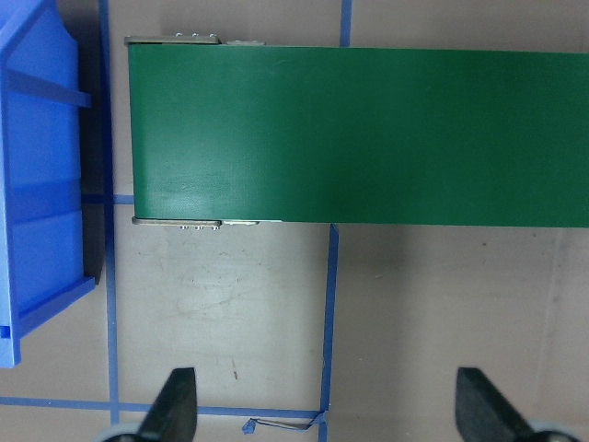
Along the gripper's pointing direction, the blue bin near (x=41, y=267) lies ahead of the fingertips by 0.218 meters.
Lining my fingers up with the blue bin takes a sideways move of 0.241 meters to the left.
